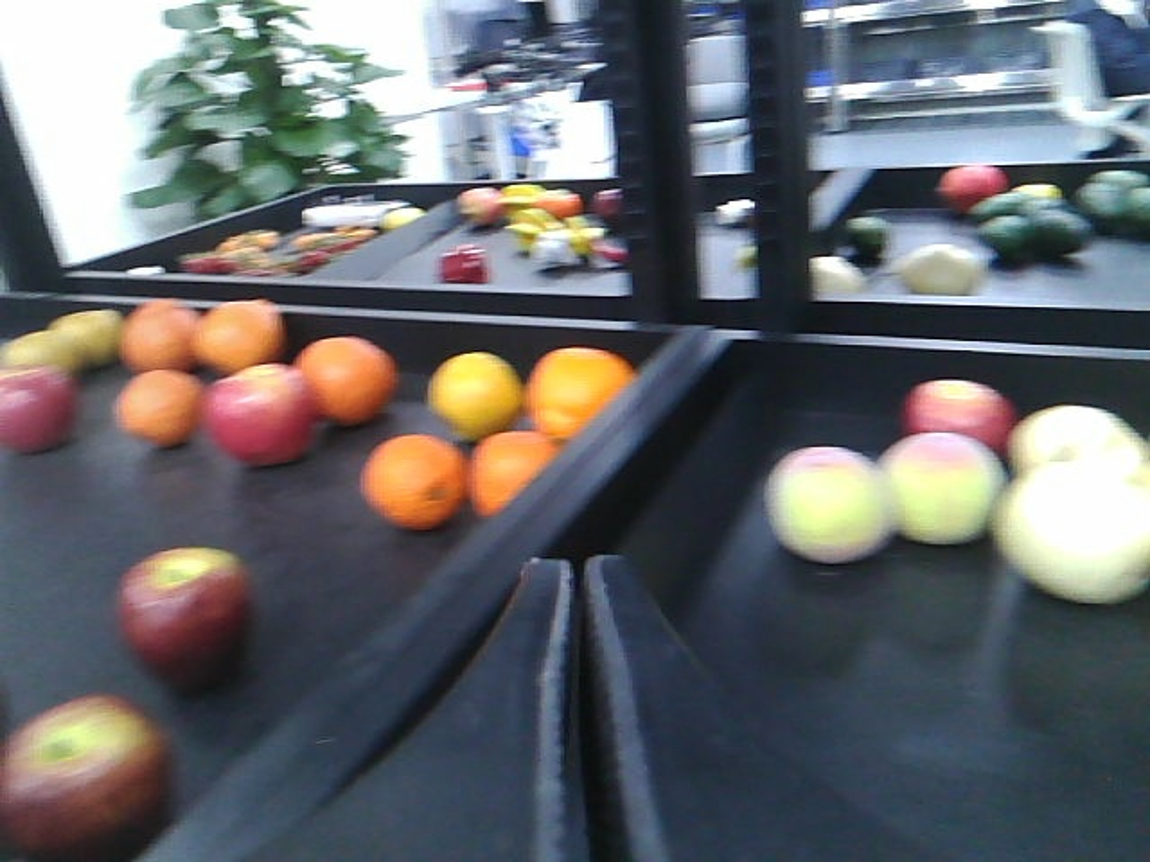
Which direction, right or left, gets the apple over to the yellow fruit located at x=473, y=390?
1. left
2. right
2
Which 3D move takes the apple located at x=261, y=413 to the orange located at x=349, y=372, stated as camera left/right, up/down and forward/back distances?
1. right: 2.4 in, down: 1.6 in, forward: 2.8 in
2. right: 2.4 in, up: 1.6 in, forward: 2.8 in
3. left: 2.4 in, up: 1.6 in, forward: 2.8 in
4. left: 2.4 in, down: 1.6 in, forward: 2.8 in
2
Is a finger opening of 7 in too small for the orange located at x=349, y=372?
1. No
2. Yes
1
